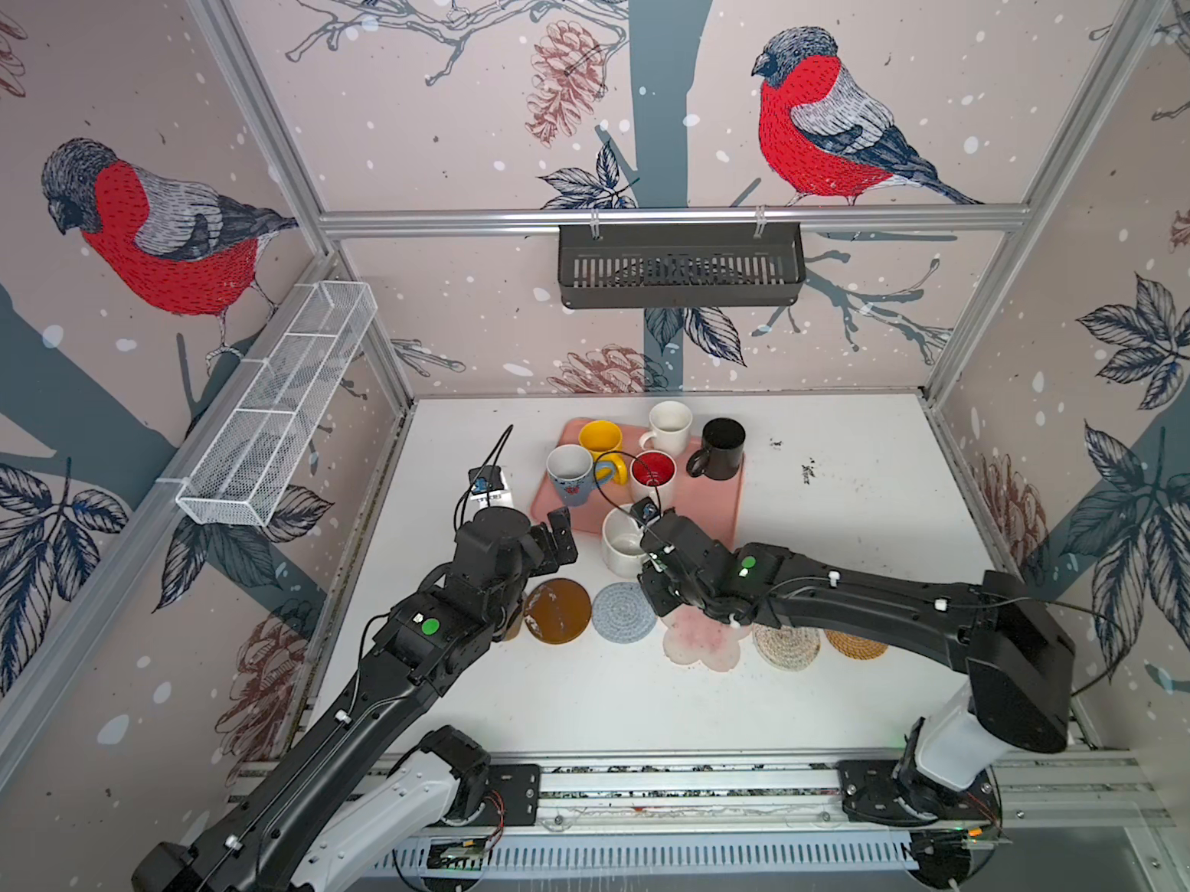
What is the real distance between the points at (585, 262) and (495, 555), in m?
0.607
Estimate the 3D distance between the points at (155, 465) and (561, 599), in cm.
56.7
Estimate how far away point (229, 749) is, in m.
0.754
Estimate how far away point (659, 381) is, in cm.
125.8
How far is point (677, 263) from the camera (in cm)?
107.9
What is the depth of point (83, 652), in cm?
52.7
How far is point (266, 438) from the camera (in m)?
0.753
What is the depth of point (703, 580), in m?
0.614
